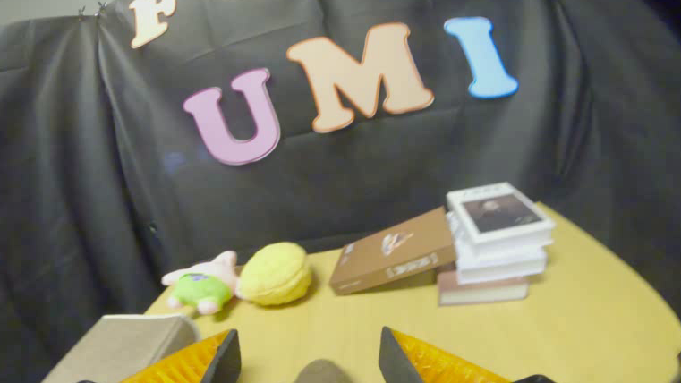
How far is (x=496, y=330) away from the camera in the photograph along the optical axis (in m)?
0.381

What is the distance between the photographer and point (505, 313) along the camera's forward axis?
0.413 metres

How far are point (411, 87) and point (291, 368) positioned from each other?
2.647 ft

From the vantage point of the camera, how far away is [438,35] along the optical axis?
69.1cm

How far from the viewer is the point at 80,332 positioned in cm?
55.8

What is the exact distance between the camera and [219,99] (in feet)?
2.741

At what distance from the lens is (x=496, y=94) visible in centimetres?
72.1

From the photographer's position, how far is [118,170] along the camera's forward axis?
0.848 meters

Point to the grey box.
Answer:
[121,348]

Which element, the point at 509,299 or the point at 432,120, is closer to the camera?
the point at 509,299

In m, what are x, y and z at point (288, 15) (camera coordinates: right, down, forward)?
(-0.133, -0.597, 0.705)

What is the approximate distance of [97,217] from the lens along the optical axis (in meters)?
0.761

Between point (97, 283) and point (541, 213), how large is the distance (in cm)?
128.5

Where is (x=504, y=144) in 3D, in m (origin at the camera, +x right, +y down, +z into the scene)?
(0.487, -0.171, 0.770)

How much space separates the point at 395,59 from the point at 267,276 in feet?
2.347

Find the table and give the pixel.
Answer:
(594, 335)

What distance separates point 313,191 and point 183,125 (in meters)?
0.517

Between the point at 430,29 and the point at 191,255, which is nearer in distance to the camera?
the point at 430,29
